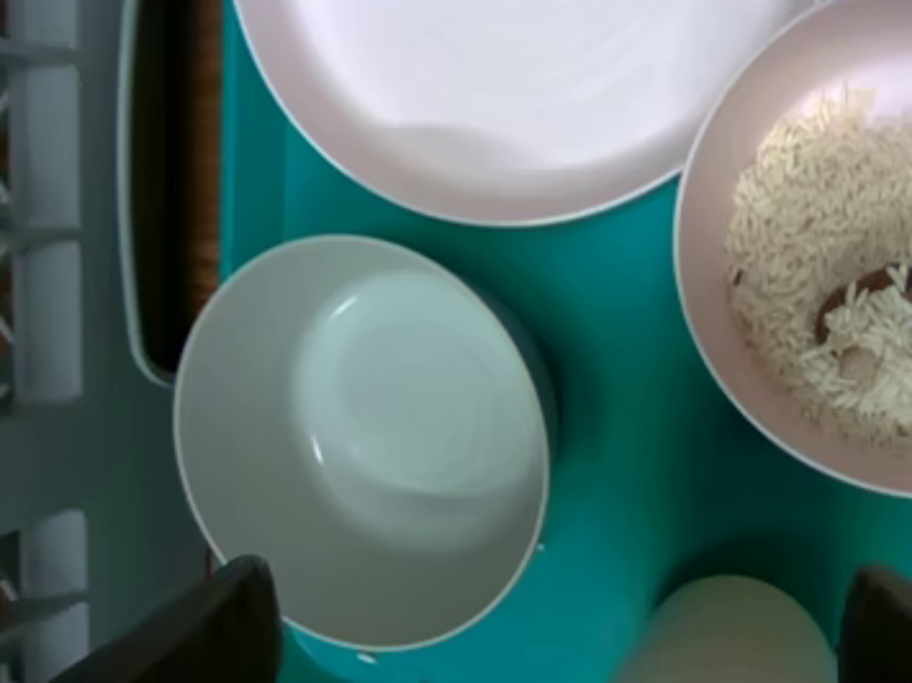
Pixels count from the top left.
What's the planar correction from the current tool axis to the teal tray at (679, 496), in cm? 3.7 right and 9.2 down
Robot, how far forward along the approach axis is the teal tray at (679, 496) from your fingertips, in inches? 5.5
